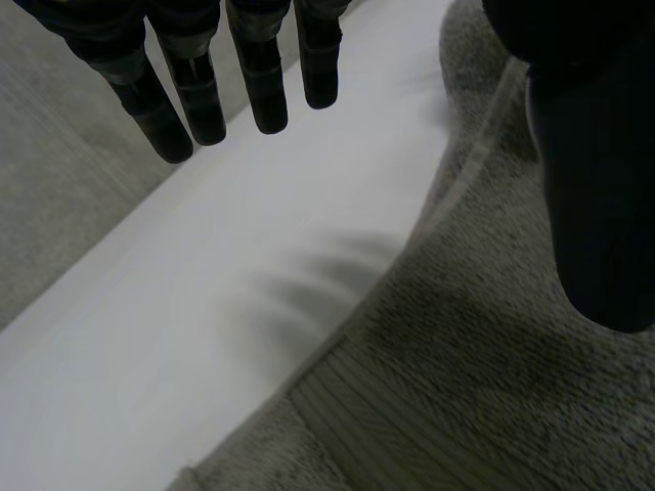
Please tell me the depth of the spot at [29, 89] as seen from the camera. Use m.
about 0.522 m
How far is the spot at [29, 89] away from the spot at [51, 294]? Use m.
about 0.272 m
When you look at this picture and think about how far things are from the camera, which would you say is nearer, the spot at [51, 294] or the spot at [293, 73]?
the spot at [51, 294]
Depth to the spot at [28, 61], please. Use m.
about 0.517 m
